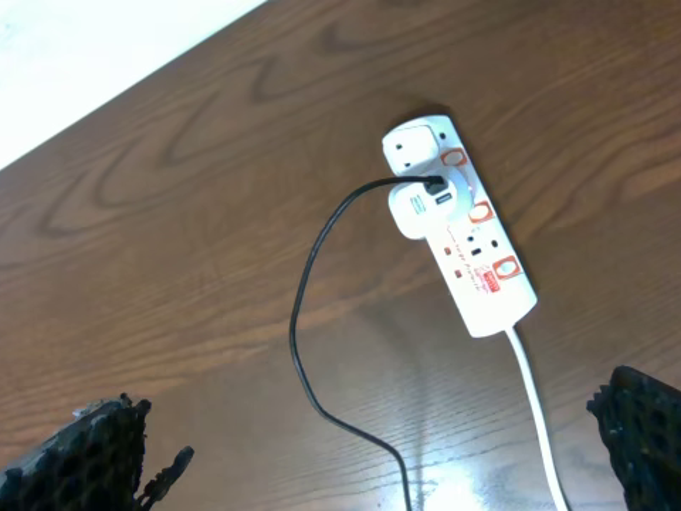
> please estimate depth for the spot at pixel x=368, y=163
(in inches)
18.2 inches.
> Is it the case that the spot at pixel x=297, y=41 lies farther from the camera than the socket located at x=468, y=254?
Yes.
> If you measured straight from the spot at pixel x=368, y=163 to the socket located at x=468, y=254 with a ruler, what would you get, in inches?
5.4 inches.
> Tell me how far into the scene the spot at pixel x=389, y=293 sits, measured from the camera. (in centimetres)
45.3 centimetres.
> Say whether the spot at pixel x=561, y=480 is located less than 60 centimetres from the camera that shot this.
Yes.
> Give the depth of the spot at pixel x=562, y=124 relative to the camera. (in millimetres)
409 millimetres.
